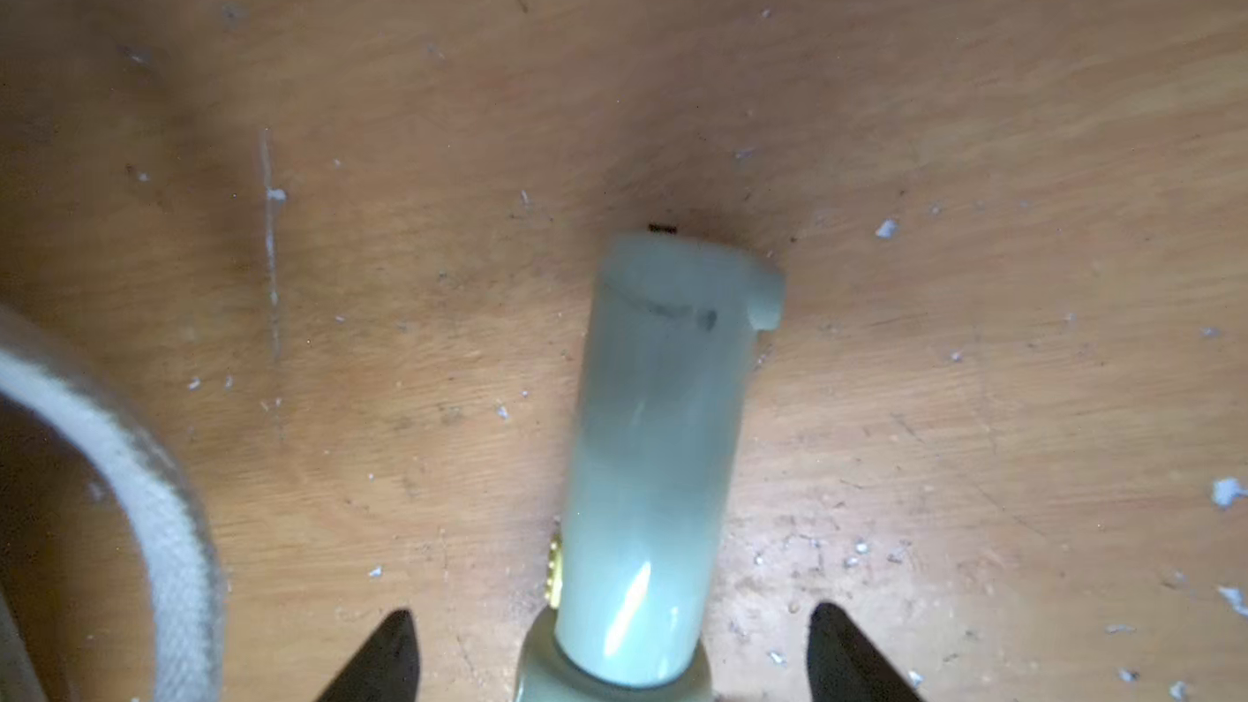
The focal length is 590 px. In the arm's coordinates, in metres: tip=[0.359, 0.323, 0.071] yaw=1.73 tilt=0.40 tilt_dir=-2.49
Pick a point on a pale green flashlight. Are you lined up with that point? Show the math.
Pale green flashlight: at (644, 476)
Spot straight below the gripper: (640, 561)
Gap right in the image ≈ 0.001 m
Gap up in the image ≈ 0.016 m
Image right, in the arm's axes = (cos(yaw), sin(yaw)) = (cos(1.73), sin(1.73)) = (-0.159, 0.987)
Image up, in the arm's axes = (-sin(yaw), cos(yaw)) = (-0.987, -0.159)
Move = gap right · image right + gap up · image up = 0.001 · (-0.159, 0.987) + 0.016 · (-0.987, -0.159) = (-0.016, -0.002) m
Target = tip + move = (0.359, 0.323) + (-0.016, -0.002) = (0.343, 0.321) m
Distance to move = √((-0.016)² + (-0.002)²) = 0.016 m
Lined up (within 0.02 m)? 0.016 < 0.02, so yes
